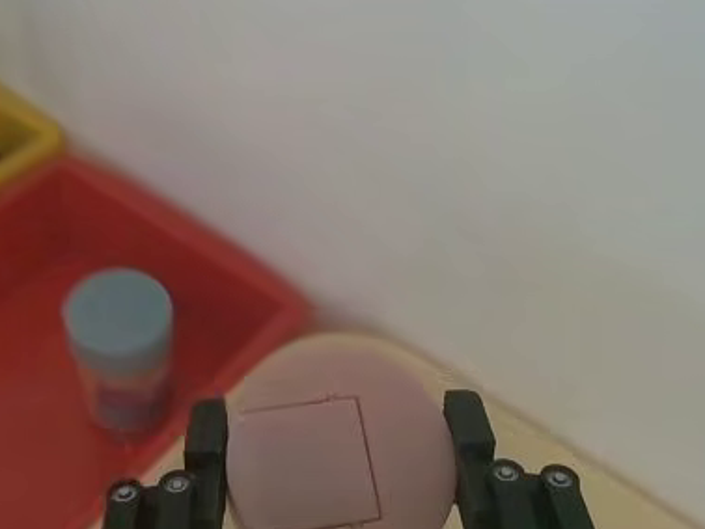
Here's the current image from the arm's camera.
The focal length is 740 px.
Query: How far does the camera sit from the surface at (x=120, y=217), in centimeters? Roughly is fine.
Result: 40 cm or so.
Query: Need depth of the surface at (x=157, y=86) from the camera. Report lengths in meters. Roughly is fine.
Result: Close to 0.37 m.
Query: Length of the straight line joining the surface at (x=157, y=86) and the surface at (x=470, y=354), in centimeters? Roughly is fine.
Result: Best guess: 21 cm.
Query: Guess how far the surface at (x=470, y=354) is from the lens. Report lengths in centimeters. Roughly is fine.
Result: 36 cm or so.
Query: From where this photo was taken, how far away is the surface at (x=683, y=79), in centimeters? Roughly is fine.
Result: It's 23 cm away.
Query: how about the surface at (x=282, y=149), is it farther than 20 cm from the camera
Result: Yes.
